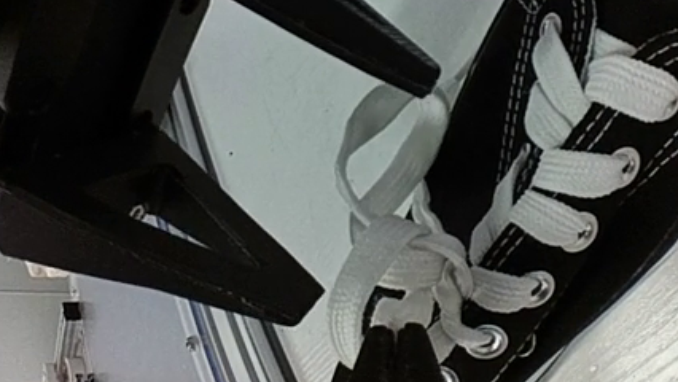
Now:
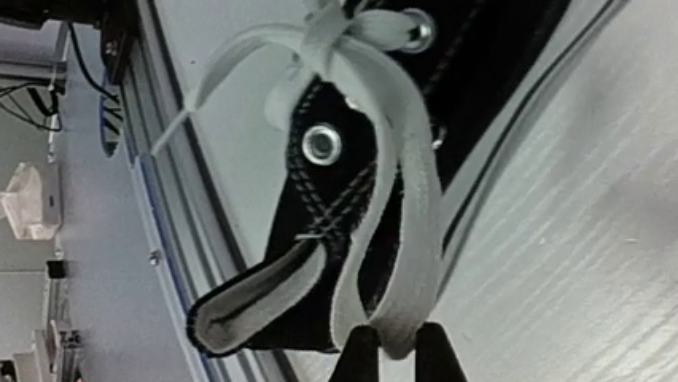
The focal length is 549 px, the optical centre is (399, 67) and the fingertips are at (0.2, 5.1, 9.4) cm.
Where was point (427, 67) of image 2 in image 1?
[542, 310]
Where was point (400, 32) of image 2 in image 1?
[518, 290]
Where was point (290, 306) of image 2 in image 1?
out of view
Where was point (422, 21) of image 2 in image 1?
[544, 280]
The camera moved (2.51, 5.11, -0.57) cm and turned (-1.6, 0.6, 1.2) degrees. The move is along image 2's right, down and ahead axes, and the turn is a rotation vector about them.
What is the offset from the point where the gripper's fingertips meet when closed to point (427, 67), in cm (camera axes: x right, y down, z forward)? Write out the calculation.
Same point in image 1: (542, 310)
Lens distortion: too large to triangulate
Depth by eye ≈ 12.5 cm
Right of the camera = (x − centre x) × depth / focal length = (427 − 399) × 12.5 / 549 = 0.6 cm
Down from the camera = (y − centre y) × depth / focal length = (67 − 67) × 12.5 / 549 = 0.0 cm
From the fingertips = (right, down, depth) − fingertips = (0.6, 0.0, 12.5) − (0.2, 5.1, 9.4) = (0.4, -5.1, 3.1) cm
Between the fingers? no
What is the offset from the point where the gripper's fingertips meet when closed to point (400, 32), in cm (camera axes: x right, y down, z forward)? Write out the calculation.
Same point in image 1: (518, 290)
Lens distortion: large, but it has little effect on this depth
Corrected for the turn = (518, 290) rotated by (1.6, -0.6, -1.2) degrees = (515, 269)
Shift in y = 269 − 32 = 237 px
Pixels from centre = 269 − 67 = 202 px
Depth = (focal length × move down − pixels from centre × move ahead) / shift = (549 × 5.11 − 202 × (-0.57)) / 237 = (2805.39 − (-115.14)) / 237 = 2920.53 / 237 = 12.3 cm
Right of the camera = (x − centre x) × depth / focal length = (400 − 399) × 12.3 / 549 = 0.0 cm
Down from the camera = (y − centre y) × depth / focal length = (32 − 67) × 12.3 / 549 = -0.8 cm
From the fingertips = (right, down, depth) − fingertips = (0.0, -0.8, 12.3) − (0.2, 5.1, 9.4) = (-0.2, -5.9, 2.9) cm
Between the fingers? no
